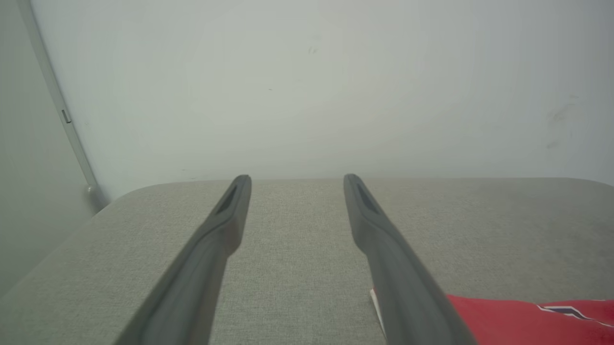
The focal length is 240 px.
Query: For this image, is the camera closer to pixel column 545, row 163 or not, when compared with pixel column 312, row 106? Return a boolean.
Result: False
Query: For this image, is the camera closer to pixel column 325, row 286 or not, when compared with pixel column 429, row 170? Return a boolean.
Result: True
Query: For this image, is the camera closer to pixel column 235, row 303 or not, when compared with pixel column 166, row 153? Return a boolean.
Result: True
